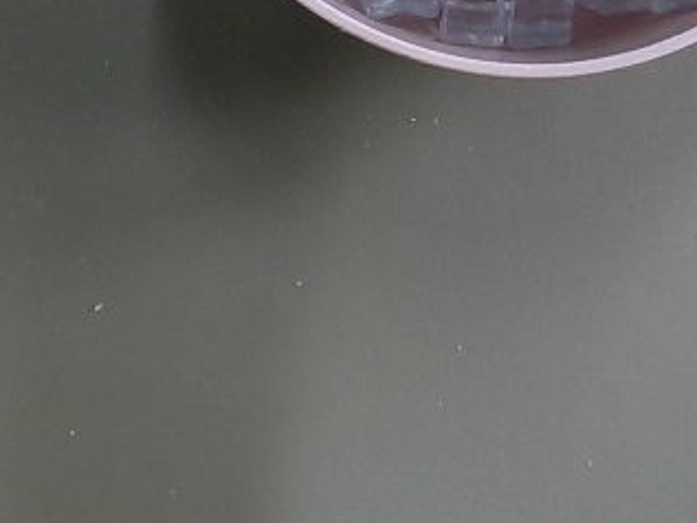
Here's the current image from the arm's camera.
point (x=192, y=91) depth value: 36 centimetres
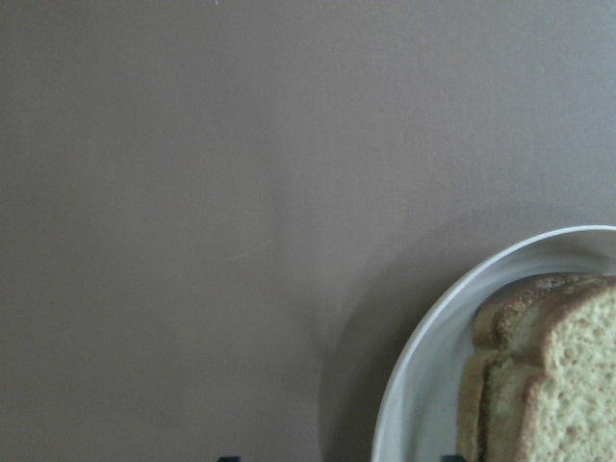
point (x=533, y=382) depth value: 16 centimetres
